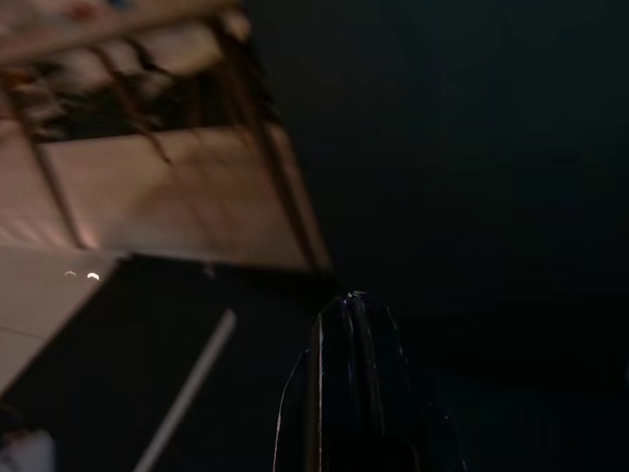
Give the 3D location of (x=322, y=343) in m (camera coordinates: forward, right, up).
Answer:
(0.088, 0.002, -0.022)

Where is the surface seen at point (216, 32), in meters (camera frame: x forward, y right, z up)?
(0.882, -0.208, 0.430)

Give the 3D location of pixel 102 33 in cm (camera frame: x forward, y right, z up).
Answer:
(92.6, -47.2, 45.0)

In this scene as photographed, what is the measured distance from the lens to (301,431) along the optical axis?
69 mm

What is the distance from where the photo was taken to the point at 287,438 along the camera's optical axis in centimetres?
7.0

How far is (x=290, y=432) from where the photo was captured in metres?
0.07

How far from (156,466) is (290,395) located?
1046 millimetres

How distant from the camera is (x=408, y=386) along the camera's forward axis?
0.08 m

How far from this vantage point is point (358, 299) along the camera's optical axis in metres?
0.10

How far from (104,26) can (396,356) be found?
1.08 m

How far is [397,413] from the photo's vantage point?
0.240ft

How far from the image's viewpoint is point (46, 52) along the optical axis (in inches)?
40.33

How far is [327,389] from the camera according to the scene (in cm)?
7.6

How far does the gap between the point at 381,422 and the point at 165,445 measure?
1072 millimetres

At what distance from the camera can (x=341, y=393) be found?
76 millimetres
